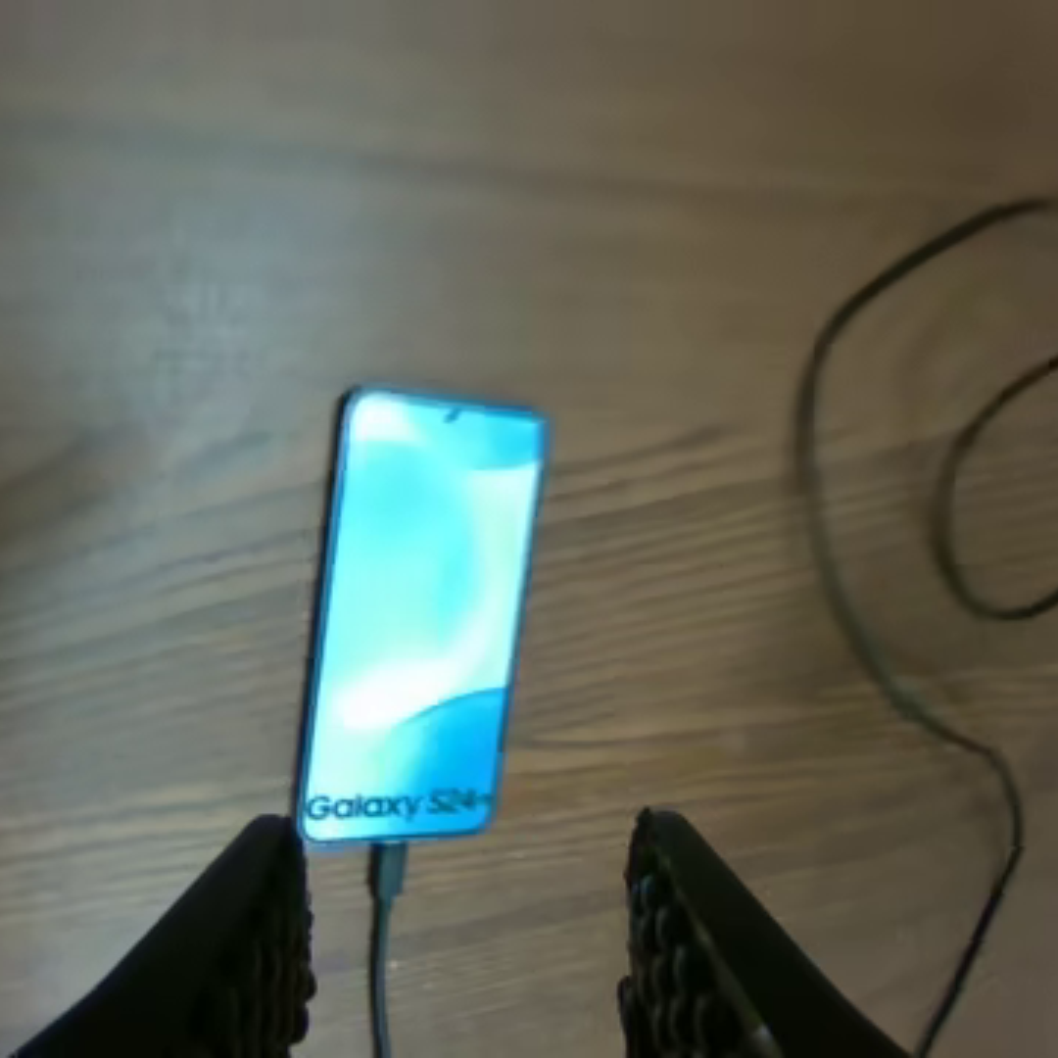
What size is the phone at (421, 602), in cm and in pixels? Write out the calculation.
True size ≈ 15.9 cm
Edges: (392, 840), (448, 396)
Apparent size = √((448 - 392)² + (840 - 396)²) = 448 px
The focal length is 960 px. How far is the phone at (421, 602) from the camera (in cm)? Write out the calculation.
Depth = focal length × true size / apparent size = 960 × 15.9 / 448 = 34.1 cm
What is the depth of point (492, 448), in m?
0.332
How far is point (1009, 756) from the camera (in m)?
0.496
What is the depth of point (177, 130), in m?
0.282
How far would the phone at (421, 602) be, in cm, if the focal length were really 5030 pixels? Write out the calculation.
Depth = focal length × true size / apparent size = 5030 × 15.9 / 448 = 178.5 cm
